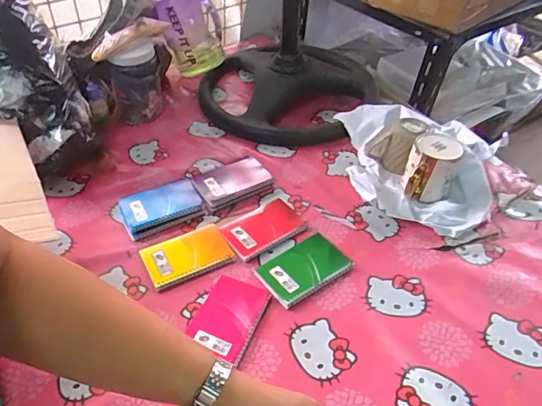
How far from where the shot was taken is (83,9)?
0.964 m

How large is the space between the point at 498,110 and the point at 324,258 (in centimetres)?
73.8

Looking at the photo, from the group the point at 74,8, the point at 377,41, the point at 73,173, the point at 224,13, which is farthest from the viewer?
the point at 377,41

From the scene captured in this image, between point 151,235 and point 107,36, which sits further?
point 107,36

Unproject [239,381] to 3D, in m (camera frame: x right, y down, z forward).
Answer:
(-0.027, 0.149, 0.377)

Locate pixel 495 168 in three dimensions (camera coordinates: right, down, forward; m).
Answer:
(0.412, -0.065, 0.882)

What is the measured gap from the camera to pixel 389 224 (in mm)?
772

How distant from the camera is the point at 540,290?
2.268 feet

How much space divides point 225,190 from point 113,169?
240 millimetres

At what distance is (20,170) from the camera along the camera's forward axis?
640 millimetres

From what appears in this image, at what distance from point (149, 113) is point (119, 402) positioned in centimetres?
61.5

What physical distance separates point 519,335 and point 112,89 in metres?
0.852

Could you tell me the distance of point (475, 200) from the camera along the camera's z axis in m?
0.795

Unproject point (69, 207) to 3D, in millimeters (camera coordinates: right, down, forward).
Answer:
(-359, 8, 770)

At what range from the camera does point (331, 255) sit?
2.330 feet

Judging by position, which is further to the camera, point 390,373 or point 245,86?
point 245,86

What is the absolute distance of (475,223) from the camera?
769mm

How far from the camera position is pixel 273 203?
2.611 ft

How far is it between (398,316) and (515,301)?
168 millimetres

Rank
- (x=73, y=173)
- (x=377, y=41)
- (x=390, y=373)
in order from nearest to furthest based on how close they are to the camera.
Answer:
(x=390, y=373), (x=73, y=173), (x=377, y=41)

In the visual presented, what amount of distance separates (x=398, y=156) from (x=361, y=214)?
15.1 centimetres

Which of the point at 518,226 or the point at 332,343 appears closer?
the point at 332,343

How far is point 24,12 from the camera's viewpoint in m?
0.717
